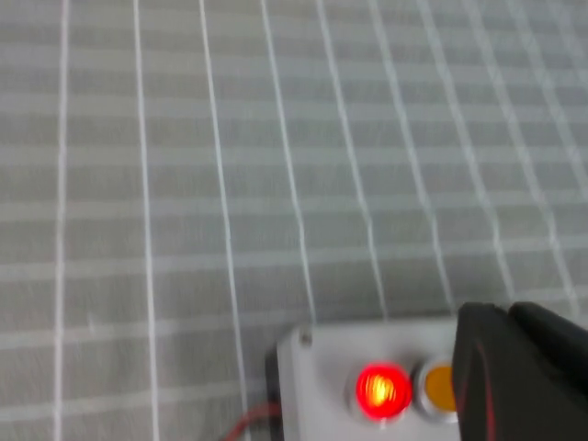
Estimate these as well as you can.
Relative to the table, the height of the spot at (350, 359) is 0.07 metres.
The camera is 0.32 metres above the table.
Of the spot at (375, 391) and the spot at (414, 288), the spot at (414, 288) is lower.
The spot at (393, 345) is 0.07 metres above the table.
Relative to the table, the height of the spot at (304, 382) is 0.06 metres.
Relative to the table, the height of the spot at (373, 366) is 0.08 metres.
